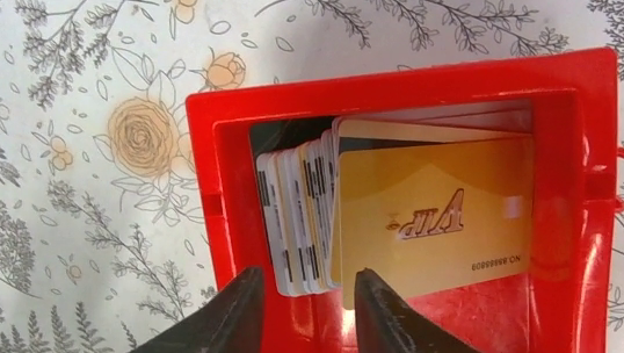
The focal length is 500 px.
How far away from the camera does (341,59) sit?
0.715 ft

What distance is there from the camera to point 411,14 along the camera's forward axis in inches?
8.16

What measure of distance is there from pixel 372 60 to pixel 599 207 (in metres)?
0.109

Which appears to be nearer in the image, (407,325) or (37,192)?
(407,325)

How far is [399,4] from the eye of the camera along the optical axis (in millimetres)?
208

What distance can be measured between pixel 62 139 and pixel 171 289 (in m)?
0.097

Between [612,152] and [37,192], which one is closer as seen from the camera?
[612,152]

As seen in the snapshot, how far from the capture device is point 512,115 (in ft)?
0.564

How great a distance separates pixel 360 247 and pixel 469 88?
0.061m

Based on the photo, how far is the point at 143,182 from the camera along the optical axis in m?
0.256

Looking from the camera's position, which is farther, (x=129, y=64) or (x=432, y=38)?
(x=129, y=64)

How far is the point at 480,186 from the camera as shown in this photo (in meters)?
0.173

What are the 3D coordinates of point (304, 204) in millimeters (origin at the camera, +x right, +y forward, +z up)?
(-3, 172, -10)

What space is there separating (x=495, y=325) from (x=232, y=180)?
0.418ft

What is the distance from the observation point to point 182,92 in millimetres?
240

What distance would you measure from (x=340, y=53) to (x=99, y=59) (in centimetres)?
12.0

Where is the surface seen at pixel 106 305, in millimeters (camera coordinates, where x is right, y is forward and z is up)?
(-117, 279, -73)

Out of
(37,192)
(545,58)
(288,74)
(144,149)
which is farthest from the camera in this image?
(37,192)

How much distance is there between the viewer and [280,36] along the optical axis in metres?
0.223

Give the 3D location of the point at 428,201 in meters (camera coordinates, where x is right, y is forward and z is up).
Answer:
(0.039, 0.169, -0.009)

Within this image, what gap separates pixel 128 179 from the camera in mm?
258

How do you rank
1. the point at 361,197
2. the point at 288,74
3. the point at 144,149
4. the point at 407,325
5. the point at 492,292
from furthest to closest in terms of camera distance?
the point at 144,149, the point at 288,74, the point at 492,292, the point at 361,197, the point at 407,325

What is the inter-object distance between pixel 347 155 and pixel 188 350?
90mm
